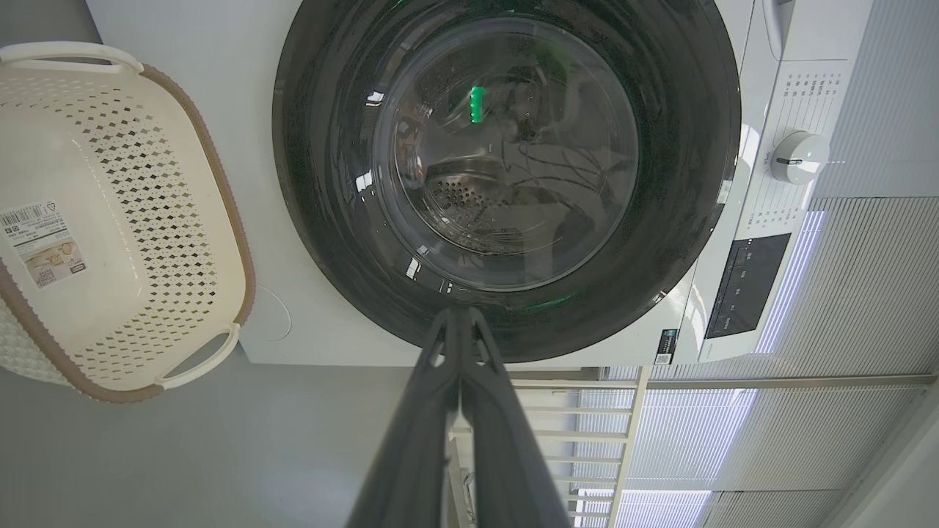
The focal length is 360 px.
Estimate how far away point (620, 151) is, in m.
0.36
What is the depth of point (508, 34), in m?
0.33
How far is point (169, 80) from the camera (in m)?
0.32
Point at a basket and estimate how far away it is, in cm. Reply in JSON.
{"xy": [128, 272], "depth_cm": 40.1}
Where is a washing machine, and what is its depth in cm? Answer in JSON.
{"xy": [543, 160], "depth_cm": 37.7}
